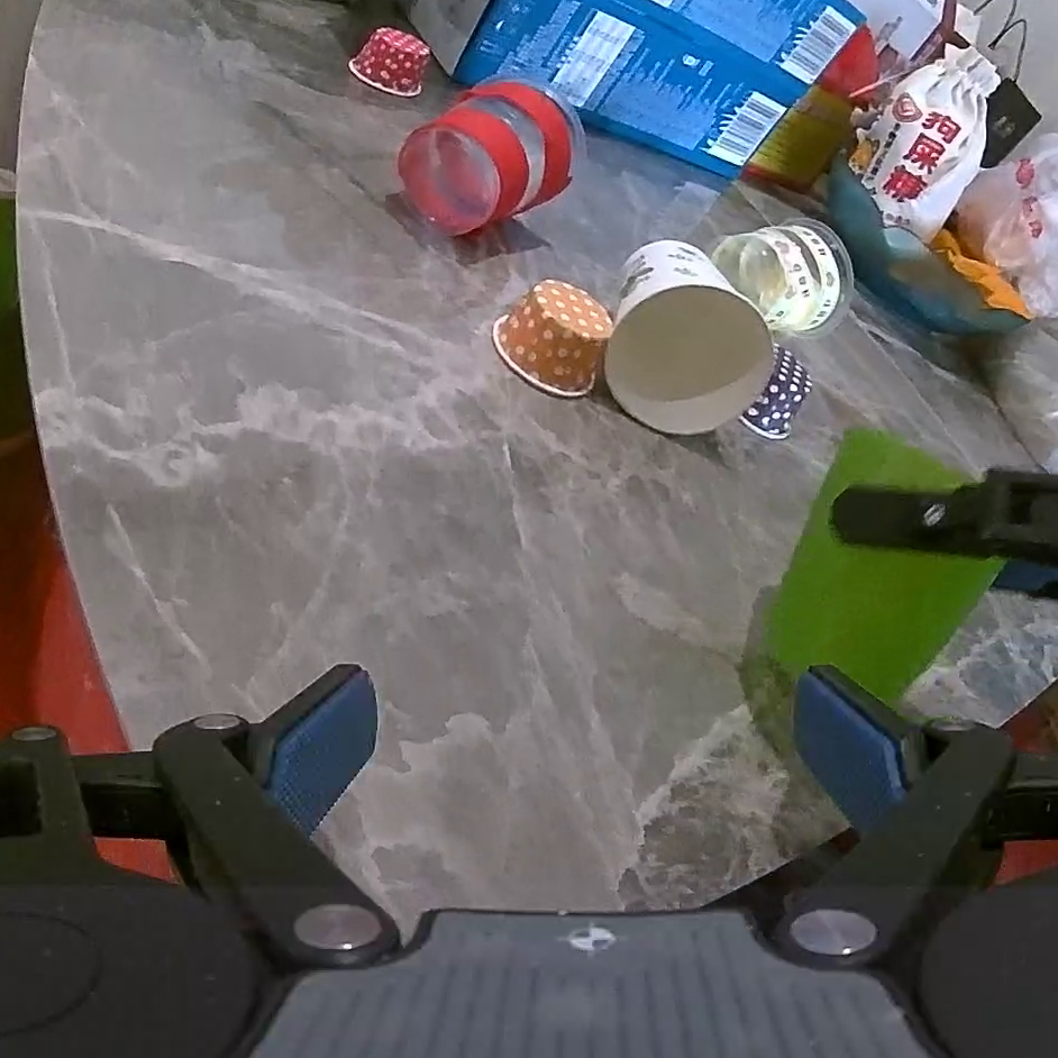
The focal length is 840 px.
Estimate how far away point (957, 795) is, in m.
0.080
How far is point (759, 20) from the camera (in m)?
0.578
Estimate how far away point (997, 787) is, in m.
0.082
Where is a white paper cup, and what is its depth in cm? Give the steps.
Position in the image: (685, 363)
Edges: (617, 399), (733, 290)
Span in the image = √((733 − 617)² + (399 − 290)²) = 159 px
True span ≈ 6.6 cm
Depth = focal length × true span / span in the image = 840 × 6.6 / 159 = 34.9 cm
